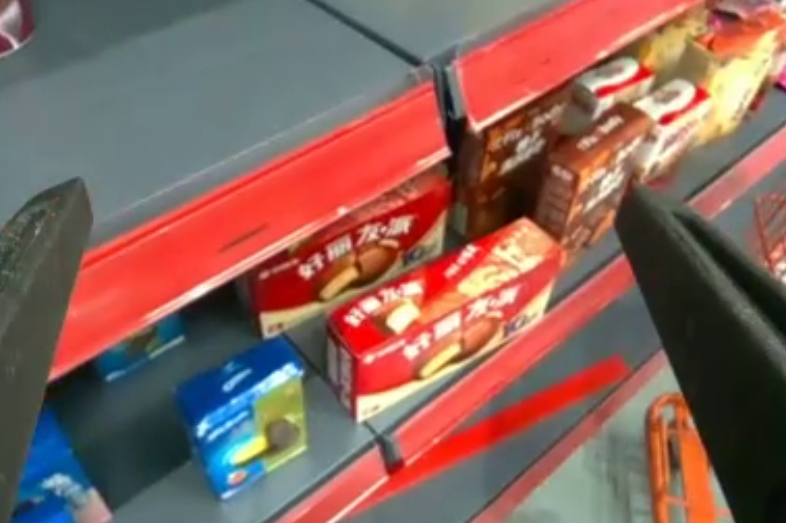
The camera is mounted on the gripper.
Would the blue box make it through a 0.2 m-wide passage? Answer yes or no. yes
